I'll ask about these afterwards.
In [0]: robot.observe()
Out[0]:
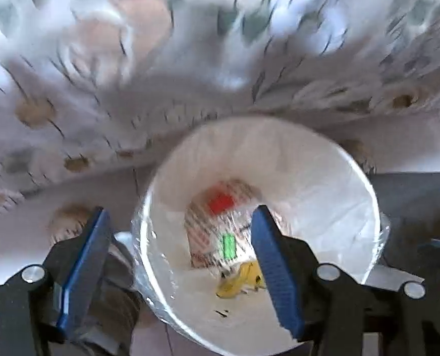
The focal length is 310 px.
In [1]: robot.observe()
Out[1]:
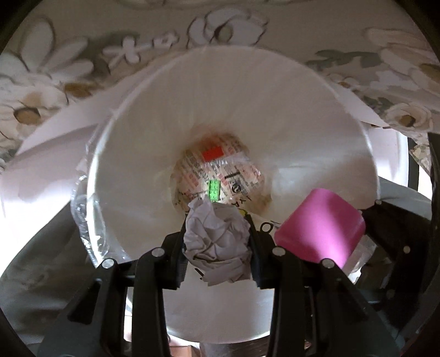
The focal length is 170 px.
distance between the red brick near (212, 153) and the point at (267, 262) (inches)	11.5
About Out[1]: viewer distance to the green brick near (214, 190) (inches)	13.9
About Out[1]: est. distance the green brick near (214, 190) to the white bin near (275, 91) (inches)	10.1
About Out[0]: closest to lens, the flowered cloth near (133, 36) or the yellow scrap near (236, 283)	flowered cloth
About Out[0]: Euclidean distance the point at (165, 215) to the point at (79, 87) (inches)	8.8
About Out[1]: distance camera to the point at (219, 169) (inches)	14.0
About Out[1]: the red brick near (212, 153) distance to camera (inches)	13.7
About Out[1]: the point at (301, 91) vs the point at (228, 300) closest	point at (301, 91)
